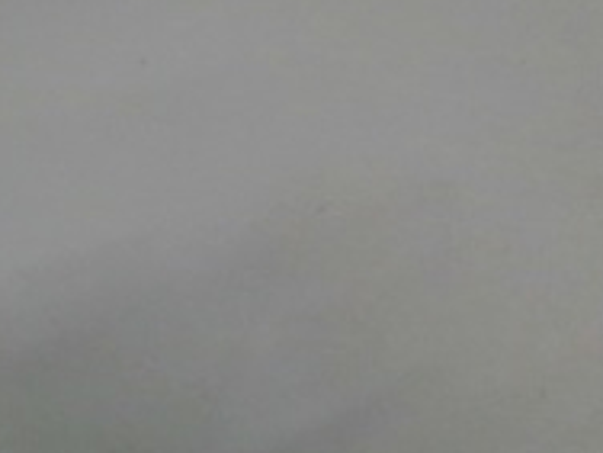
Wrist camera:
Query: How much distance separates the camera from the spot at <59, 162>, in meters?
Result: 0.194m
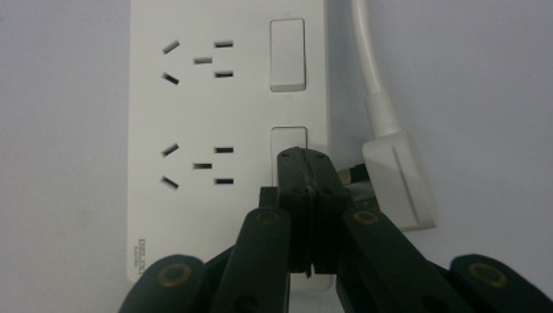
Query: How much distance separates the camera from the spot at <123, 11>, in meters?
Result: 0.153m
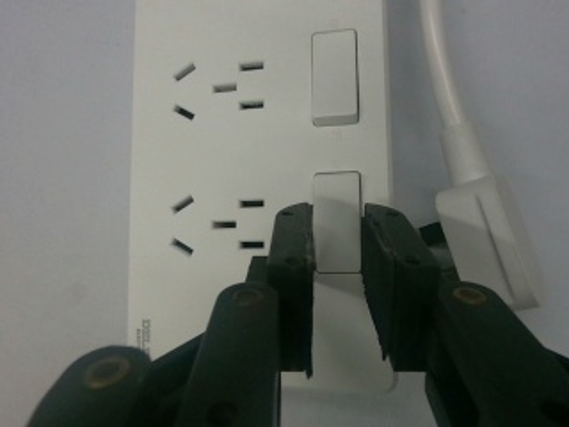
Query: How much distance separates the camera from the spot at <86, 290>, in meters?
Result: 0.162m
